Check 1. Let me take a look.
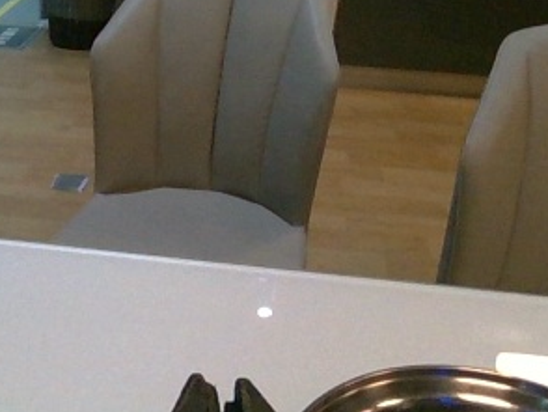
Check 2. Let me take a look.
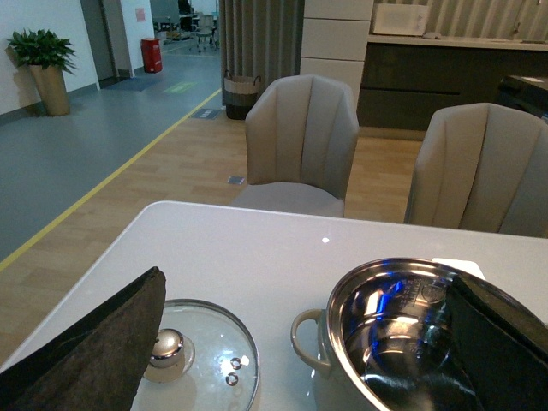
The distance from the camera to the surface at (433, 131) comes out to 108 cm.
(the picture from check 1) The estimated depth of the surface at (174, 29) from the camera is 147 cm.
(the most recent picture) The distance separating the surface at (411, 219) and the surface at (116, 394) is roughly 119 cm.
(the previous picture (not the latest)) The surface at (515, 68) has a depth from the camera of 115 cm.
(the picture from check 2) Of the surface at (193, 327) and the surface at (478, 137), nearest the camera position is the surface at (193, 327).
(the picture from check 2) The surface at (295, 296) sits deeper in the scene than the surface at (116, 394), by 51 cm.
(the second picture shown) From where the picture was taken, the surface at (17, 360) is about 47 cm away.
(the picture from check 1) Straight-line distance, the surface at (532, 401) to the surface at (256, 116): 111 cm.
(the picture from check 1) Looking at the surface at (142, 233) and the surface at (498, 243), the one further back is the surface at (142, 233).
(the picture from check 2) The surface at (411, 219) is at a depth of 115 cm.
